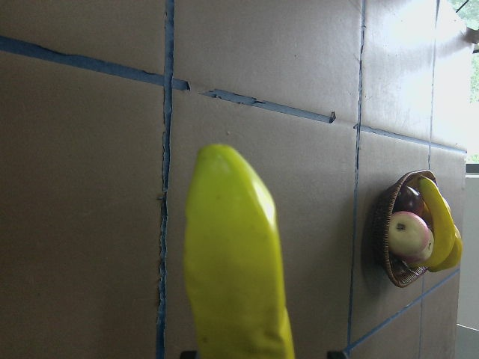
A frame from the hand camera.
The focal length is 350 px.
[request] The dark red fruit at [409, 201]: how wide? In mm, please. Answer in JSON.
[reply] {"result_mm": 45}
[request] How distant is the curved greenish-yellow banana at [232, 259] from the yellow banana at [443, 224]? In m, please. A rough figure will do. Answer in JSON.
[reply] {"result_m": 0.70}
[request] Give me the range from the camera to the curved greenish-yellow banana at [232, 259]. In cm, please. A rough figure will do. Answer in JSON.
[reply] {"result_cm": 14}
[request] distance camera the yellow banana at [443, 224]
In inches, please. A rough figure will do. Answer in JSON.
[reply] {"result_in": 27}
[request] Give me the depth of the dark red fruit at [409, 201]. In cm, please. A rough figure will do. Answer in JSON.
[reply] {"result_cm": 65}
